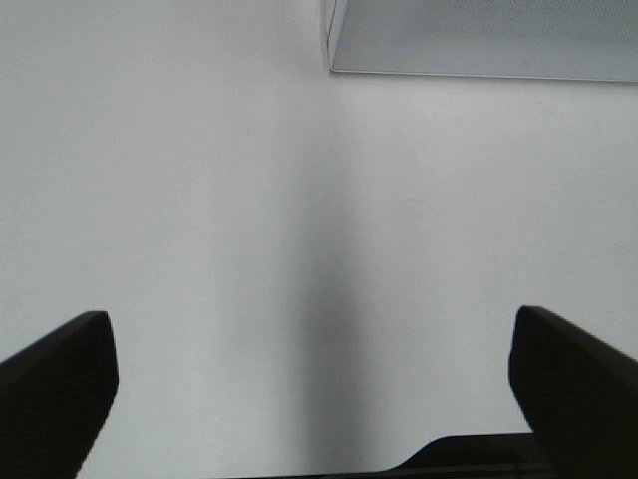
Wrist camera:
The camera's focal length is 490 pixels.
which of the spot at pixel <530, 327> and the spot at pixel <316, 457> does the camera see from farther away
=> The spot at pixel <316, 457> is deeper.
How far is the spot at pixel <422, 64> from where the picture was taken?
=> Roughly 17.1 inches from the viewpoint.
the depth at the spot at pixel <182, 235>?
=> Around 16.4 inches.
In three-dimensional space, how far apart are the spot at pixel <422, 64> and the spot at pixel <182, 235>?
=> The distance is about 10.0 inches.
